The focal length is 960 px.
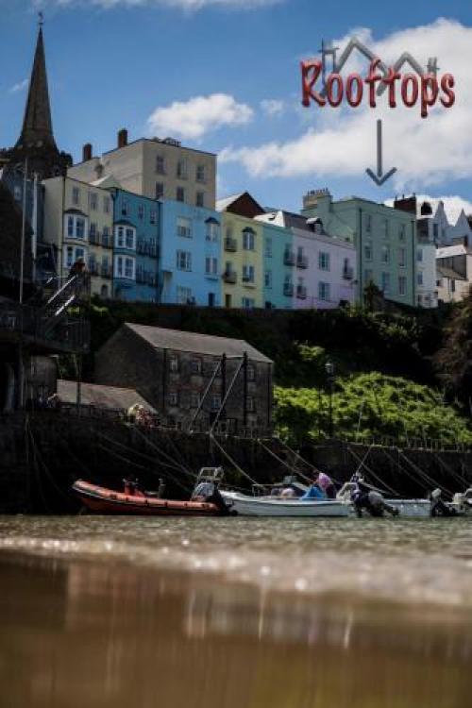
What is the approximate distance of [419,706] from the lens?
5.97 m

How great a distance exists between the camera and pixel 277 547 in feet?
59.1

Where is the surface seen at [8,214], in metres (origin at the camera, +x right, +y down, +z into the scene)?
(-11.93, -7.28, 50.00)

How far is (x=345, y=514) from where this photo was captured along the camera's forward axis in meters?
38.6

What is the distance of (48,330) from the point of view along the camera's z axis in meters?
43.0

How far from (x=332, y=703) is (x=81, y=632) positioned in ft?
8.92

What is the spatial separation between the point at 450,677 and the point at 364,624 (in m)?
1.74

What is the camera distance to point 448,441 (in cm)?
7038

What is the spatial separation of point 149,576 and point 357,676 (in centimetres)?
574

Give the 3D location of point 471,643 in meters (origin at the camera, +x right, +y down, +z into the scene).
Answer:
(1.85, 2.27, 7.49)

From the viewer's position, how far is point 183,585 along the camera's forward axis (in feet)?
36.2

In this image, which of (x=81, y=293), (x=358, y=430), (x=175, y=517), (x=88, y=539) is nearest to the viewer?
(x=88, y=539)

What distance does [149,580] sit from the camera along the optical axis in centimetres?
1162

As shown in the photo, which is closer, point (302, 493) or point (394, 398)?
point (302, 493)

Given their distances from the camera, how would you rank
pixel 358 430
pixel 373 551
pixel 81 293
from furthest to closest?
pixel 358 430, pixel 81 293, pixel 373 551

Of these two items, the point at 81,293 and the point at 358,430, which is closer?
the point at 81,293

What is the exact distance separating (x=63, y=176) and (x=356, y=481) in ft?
145

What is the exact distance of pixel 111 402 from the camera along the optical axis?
2104 inches

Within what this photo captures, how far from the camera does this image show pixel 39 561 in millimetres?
14344

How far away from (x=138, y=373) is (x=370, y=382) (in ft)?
78.8

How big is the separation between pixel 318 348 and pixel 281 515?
139ft

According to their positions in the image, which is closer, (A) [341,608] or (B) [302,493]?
(A) [341,608]

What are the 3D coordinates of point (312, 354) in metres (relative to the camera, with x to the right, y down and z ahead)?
(6.26, 0.04, 77.75)
